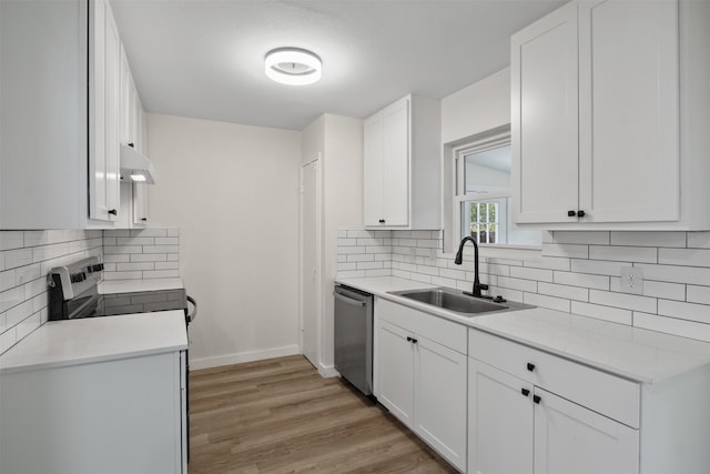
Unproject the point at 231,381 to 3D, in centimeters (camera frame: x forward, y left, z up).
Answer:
(335, 108, -126)

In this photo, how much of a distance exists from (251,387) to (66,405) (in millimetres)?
1944

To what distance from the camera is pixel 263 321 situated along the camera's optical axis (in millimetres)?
3873

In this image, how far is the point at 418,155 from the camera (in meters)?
2.96

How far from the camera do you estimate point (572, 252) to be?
6.73ft

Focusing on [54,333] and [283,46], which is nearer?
[54,333]

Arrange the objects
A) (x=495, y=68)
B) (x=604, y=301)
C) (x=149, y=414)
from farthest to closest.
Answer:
(x=495, y=68), (x=604, y=301), (x=149, y=414)

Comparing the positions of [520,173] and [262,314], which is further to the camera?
[262,314]

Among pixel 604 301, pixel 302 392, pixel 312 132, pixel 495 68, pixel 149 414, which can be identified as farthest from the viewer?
pixel 312 132

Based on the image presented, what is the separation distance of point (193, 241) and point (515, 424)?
3.04 metres

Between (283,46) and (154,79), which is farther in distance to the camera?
(154,79)

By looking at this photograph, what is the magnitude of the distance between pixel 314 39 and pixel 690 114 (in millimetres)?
1717

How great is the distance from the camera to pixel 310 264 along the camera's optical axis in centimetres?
373

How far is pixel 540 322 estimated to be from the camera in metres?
1.86

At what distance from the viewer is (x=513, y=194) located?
2020 millimetres

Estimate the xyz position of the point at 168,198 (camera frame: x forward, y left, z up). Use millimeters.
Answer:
(3486, 1706, 354)

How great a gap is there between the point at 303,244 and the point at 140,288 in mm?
1536

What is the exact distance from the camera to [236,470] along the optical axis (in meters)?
2.14

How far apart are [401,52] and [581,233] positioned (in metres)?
1.43

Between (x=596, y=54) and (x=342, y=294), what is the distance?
7.67 feet

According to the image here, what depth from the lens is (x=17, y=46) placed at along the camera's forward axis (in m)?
1.24

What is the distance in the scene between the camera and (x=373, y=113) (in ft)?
11.1

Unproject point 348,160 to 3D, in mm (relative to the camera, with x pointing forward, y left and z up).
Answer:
(3498, 56, 701)
